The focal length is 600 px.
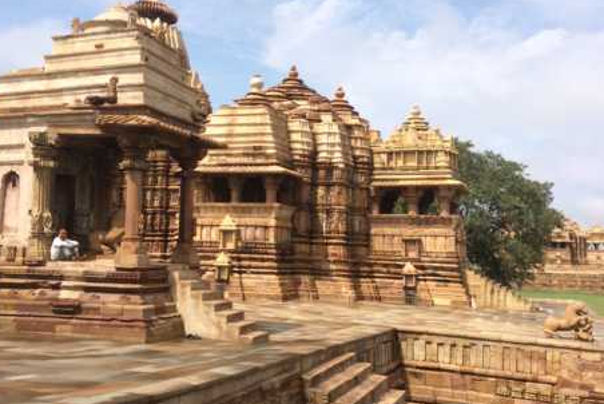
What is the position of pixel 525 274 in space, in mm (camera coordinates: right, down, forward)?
(13537, 4403, 36490)

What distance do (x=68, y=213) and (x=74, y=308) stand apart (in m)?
3.25

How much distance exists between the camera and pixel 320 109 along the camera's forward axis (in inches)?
1055

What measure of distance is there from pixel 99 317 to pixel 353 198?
15.6 meters

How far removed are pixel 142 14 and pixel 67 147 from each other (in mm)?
22734

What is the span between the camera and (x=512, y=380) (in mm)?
13320

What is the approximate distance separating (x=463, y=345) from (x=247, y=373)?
311 inches

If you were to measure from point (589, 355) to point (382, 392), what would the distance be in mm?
5328

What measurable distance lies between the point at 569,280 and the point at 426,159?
47696 millimetres

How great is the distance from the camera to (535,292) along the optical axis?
59.0 meters

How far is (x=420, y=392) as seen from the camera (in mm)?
14115

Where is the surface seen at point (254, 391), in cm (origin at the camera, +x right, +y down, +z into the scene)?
(-59, 234, 748)

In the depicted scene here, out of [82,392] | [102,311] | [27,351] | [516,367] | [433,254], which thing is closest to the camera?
[82,392]

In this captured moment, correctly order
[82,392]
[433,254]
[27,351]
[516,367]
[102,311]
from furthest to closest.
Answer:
1. [433,254]
2. [516,367]
3. [102,311]
4. [27,351]
5. [82,392]

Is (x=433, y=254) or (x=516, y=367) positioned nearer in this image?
(x=516, y=367)

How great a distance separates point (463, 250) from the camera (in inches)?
977

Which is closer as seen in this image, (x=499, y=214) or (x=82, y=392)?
(x=82, y=392)

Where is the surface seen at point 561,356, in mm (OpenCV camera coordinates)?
(5609, 3330, 13026)

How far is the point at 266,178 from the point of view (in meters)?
22.4

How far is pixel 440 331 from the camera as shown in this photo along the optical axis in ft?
46.1

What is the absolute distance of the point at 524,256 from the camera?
33.7 m

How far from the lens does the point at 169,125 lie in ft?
37.5

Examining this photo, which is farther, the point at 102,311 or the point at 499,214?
the point at 499,214
